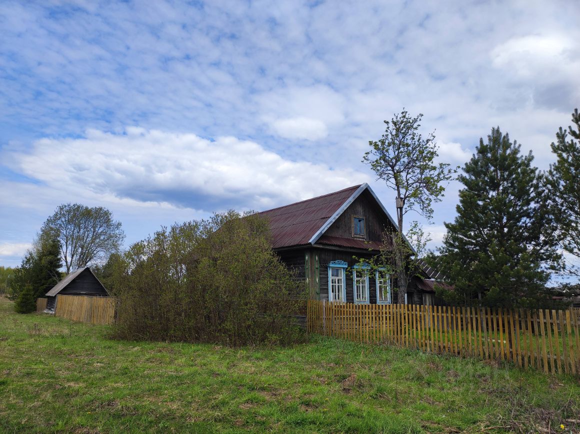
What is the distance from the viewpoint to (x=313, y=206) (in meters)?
19.7

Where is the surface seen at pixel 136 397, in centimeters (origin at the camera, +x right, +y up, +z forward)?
(-233, -275, 586)

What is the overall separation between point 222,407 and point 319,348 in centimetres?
588

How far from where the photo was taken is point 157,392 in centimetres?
616

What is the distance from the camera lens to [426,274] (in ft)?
71.8

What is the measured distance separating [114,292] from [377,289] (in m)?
11.6

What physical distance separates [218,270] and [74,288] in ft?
75.6

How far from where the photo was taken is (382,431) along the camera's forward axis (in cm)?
480

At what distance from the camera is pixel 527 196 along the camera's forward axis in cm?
1284

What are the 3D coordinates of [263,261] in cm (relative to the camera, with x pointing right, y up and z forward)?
(-80, -135, 1171)

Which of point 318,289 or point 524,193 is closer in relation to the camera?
point 524,193

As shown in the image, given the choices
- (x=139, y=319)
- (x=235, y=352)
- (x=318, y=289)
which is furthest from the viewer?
(x=318, y=289)

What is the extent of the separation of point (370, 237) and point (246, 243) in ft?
29.3

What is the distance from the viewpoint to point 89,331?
1531 centimetres

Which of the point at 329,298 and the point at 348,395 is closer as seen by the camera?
the point at 348,395

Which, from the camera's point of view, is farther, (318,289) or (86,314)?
(86,314)

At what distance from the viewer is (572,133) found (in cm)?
1217

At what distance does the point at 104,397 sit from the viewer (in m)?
5.77

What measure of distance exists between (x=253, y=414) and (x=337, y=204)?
13136mm

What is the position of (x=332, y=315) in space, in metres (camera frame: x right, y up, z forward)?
(1.43, -3.32, 13.03)

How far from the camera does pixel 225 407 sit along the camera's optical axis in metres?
5.46

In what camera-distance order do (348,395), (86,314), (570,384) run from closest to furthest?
(348,395) → (570,384) → (86,314)

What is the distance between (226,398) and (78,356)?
18.4ft
